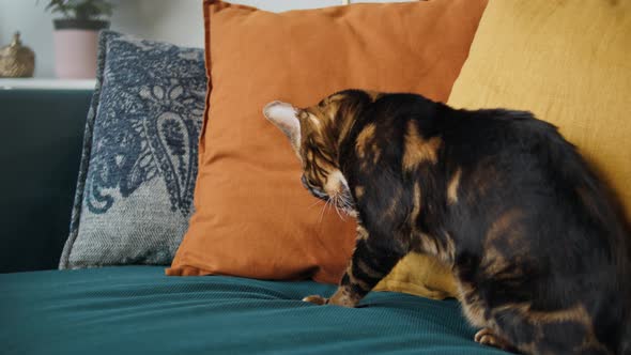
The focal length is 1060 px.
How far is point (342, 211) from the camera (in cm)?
164.0
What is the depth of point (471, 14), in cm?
171.7
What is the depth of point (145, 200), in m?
1.773
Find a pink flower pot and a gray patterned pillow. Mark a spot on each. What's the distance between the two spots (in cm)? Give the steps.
Pink flower pot: at (76, 48), depth ≈ 266.5 cm
Gray patterned pillow: at (138, 155), depth ≈ 180.1 cm
Difference across the image ≈ 41.6 cm
Depth difference = 266.5 − 180.1 = 86.4 cm
Total distance = √(difference across the image² + depth difference²) = √(41.6² + 86.4²) = 95.9 cm
